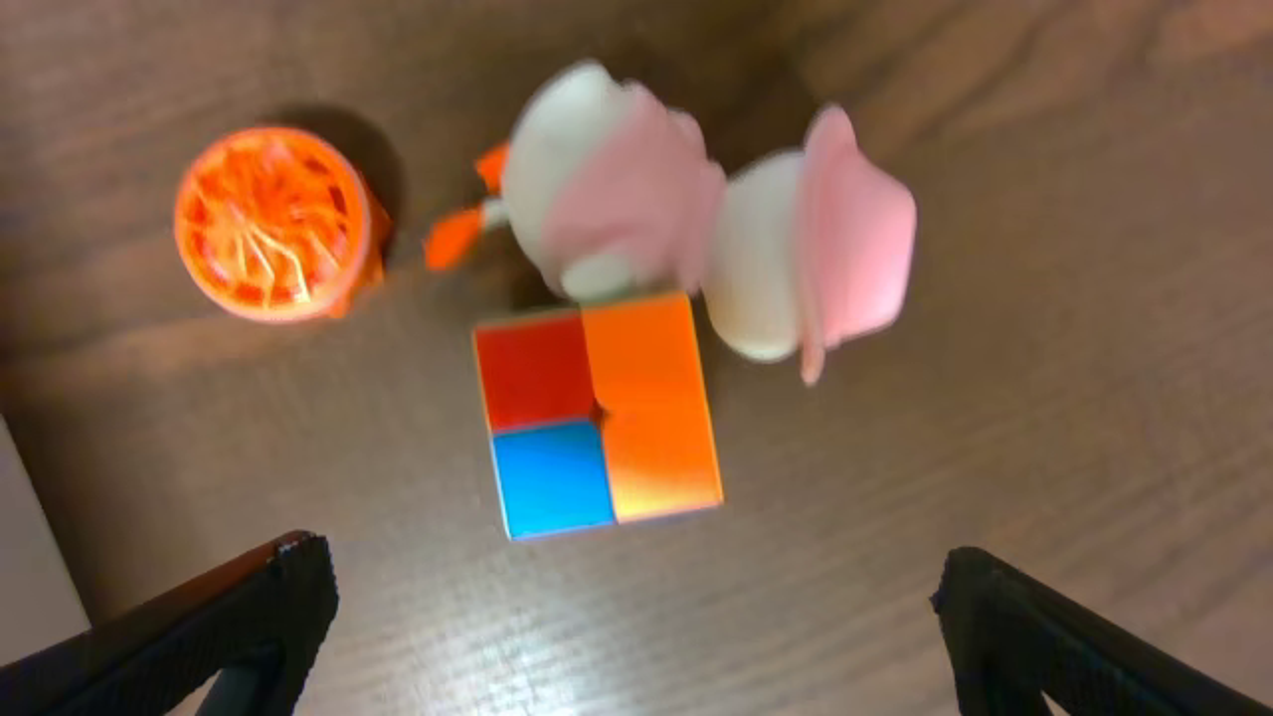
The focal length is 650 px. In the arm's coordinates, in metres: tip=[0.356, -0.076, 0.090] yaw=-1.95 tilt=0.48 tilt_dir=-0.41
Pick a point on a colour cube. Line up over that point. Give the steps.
Colour cube: at (599, 418)
Spot straight below the gripper: (626, 522)
Offset right in the picture ~ -0.006 m
Offset up in the picture ~ 0.023 m
Picture right, in the arm's axes = (cos(yaw), sin(yaw)) = (cos(-1.95), sin(-1.95)) = (-0.370, -0.929)
Picture up, in the arm's axes = (-sin(yaw), cos(yaw)) = (0.929, -0.370)
Move = offset right * picture right + offset up * picture up = -0.006 * (-0.370, -0.929) + 0.023 * (0.929, -0.370) = (0.024, -0.003) m
New position = tip + move = (0.356, -0.076) + (0.024, -0.003) = (0.380, -0.079) m
Length of the move = sqrt(0.024**2 + (-0.003)**2) = 0.024 m
Lined up to begin with (within 0.02 m)? 0.024 >= 0.02, so no
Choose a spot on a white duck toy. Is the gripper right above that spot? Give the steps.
White duck toy: at (788, 241)
Spot straight below the gripper: (626, 522)
Offset right in the picture ~ 0.037 m
Offset up in the picture ~ 0.064 m
Picture right, in the arm's axes = (cos(yaw), sin(yaw)) = (cos(-1.95), sin(-1.95)) = (-0.370, -0.929)
Picture up, in the arm's axes = (-sin(yaw), cos(yaw)) = (0.929, -0.370)
Move = offset right * picture right + offset up * picture up = 0.037 * (-0.370, -0.929) + 0.064 * (0.929, -0.370) = (0.046, -0.058) m
New position = tip + move = (0.356, -0.076) + (0.046, -0.058) = (0.402, -0.134) m
Length of the move = sqrt(0.046**2 + (-0.058)**2) = 0.074 m
Lined up (within 0.02 m)? 0.074 >= 0.02, so no
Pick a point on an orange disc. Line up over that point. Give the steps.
Orange disc: at (281, 211)
Spot straight below the gripper: (626, 522)
Offset right in the picture ~ -0.092 m
Offset up in the picture ~ 0.076 m
Picture right, in the arm's axes = (cos(yaw), sin(yaw)) = (cos(-1.95), sin(-1.95)) = (-0.370, -0.929)
Picture up, in the arm's axes = (-sin(yaw), cos(yaw)) = (0.929, -0.370)
Move = offset right * picture right + offset up * picture up = -0.092 * (-0.370, -0.929) + 0.076 * (0.929, -0.370) = (0.105, 0.057) m
New position = tip + move = (0.356, -0.076) + (0.105, 0.057) = (0.461, -0.019) m
Length of the move = sqrt(0.105**2 + 0.057**2) = 0.119 m
Lined up to begin with (within 0.02 m)? 0.119 >= 0.02, so no
